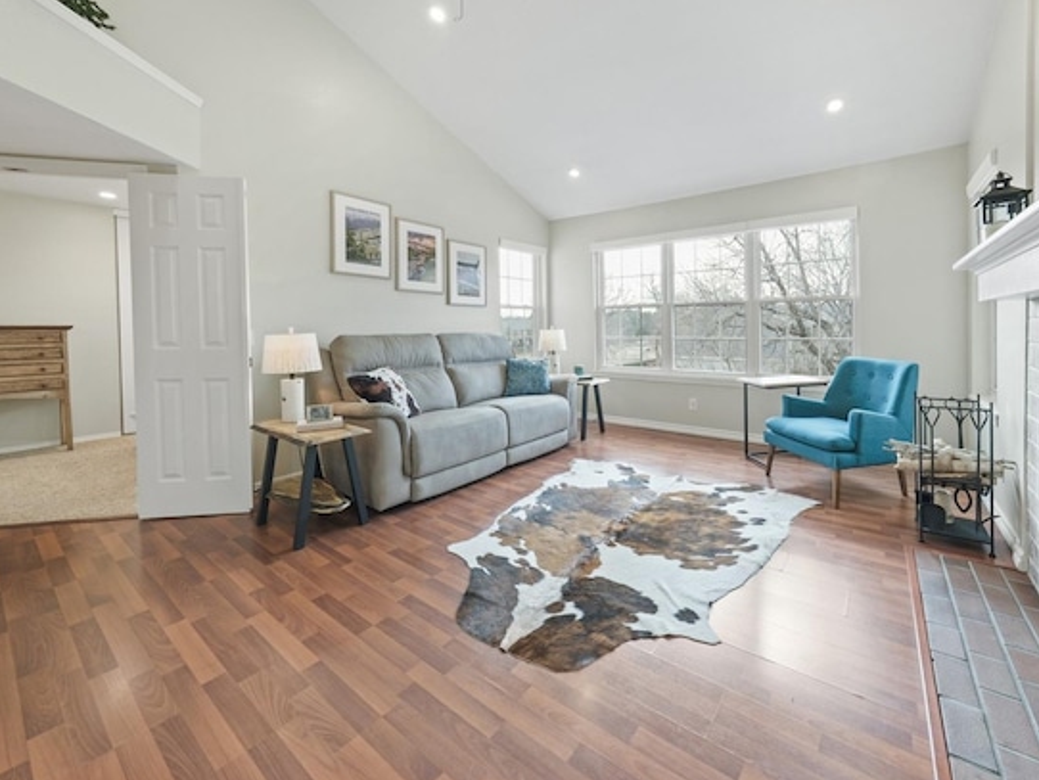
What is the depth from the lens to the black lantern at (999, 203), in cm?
211.5
